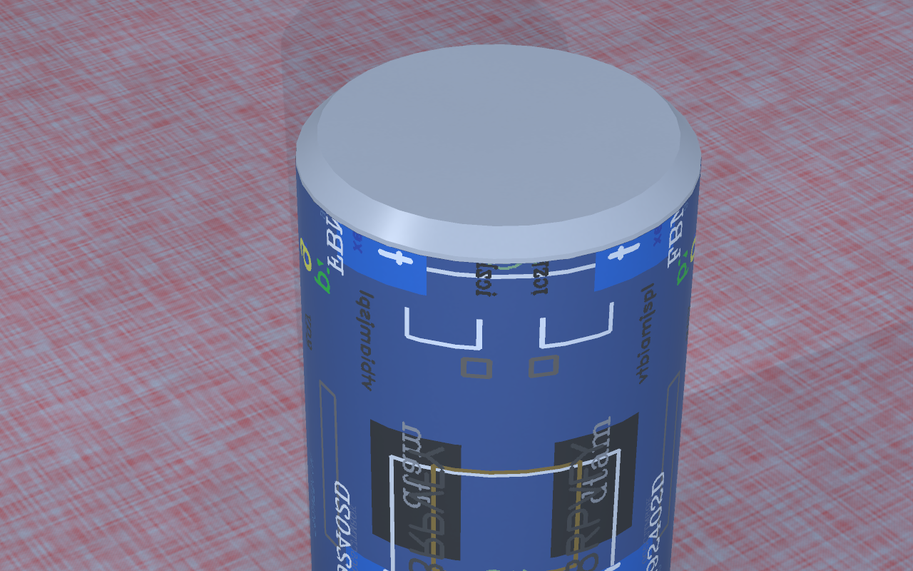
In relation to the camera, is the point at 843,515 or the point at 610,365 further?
the point at 843,515

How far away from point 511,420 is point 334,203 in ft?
0.163

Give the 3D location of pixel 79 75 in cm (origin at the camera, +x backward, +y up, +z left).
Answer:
(-65.3, 6.1, 11.0)

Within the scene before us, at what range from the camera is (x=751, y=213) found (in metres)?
0.593

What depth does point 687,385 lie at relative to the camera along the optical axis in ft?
1.735

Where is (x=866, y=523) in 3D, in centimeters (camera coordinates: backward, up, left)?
(-48.7, -5.2, -8.9)

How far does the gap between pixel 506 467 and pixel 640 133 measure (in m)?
0.065

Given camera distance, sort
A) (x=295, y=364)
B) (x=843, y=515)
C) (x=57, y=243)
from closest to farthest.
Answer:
(x=843, y=515) → (x=295, y=364) → (x=57, y=243)

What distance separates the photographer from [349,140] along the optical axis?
1.327ft

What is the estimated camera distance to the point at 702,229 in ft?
1.922

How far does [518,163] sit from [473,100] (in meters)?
0.024

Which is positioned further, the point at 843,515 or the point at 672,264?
the point at 843,515

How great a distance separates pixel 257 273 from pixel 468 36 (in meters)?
0.140

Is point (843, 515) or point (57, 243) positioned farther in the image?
point (57, 243)

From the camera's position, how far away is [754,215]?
1.941 feet

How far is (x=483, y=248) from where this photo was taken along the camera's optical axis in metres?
0.380

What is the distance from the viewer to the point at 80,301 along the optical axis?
0.557 metres

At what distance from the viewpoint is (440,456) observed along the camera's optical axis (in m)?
0.405

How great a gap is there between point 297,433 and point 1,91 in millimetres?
186

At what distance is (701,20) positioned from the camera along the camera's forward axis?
68.5 cm

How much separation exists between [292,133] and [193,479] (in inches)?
6.06

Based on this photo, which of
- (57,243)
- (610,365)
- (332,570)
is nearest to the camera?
(610,365)

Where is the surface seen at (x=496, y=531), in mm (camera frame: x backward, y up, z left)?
(-413, -45, -7)
